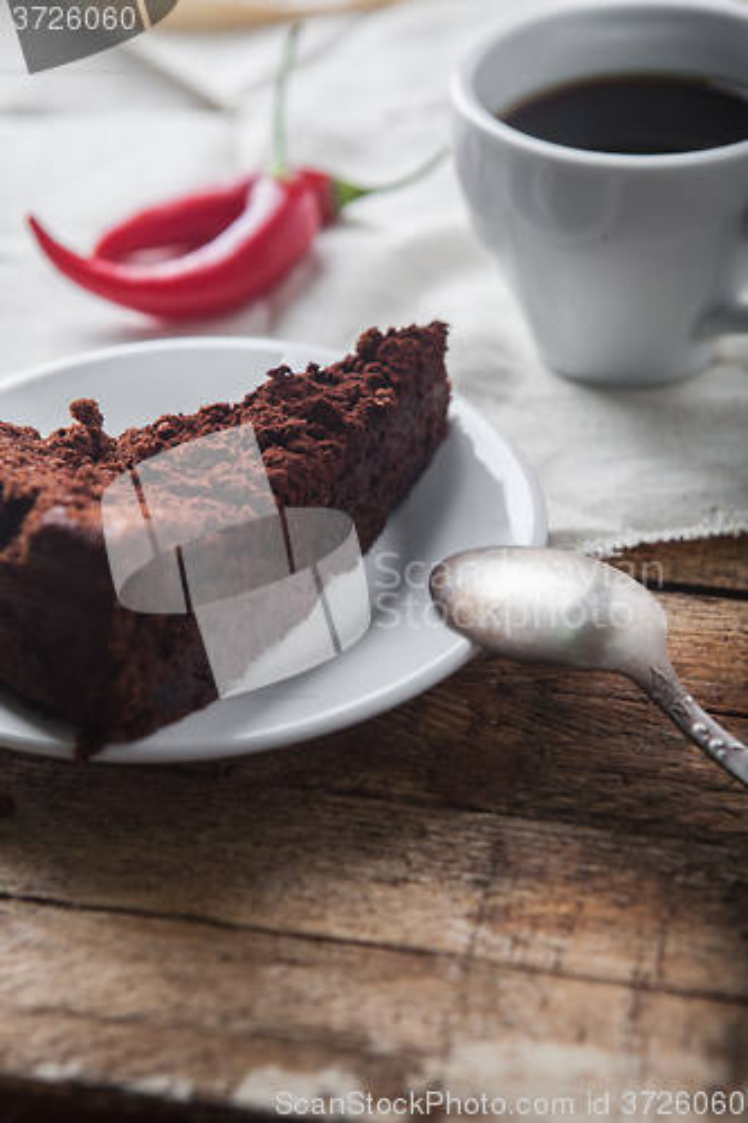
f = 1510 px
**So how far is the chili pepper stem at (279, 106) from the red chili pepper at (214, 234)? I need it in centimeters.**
About 3.3 centimetres.

